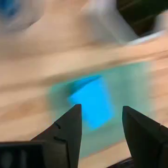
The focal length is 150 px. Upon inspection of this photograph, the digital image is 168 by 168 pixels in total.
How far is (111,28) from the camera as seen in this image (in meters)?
0.27

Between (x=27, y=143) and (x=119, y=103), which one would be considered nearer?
(x=27, y=143)

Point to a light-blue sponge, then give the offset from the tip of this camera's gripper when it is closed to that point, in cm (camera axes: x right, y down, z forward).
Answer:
[93, 101], offset (0.7, 2.0, 24.3)

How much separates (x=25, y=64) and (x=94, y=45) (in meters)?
0.18

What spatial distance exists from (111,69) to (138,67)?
0.301ft

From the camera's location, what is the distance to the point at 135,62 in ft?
1.46

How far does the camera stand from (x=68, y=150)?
0.06m

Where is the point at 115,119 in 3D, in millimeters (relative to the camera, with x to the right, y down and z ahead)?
(96, 108, 453)

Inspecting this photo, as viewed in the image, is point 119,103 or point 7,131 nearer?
point 7,131

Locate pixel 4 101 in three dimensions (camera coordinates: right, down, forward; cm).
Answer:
(-17.6, 3.8, 34.3)

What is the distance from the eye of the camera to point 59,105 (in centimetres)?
38.6

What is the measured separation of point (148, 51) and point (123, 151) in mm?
326

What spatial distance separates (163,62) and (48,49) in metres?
0.36

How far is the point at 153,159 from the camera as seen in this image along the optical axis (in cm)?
6.3

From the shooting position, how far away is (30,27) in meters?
0.33

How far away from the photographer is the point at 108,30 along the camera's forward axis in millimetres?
277

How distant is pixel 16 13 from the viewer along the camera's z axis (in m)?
0.32

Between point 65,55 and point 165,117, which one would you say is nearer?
point 65,55
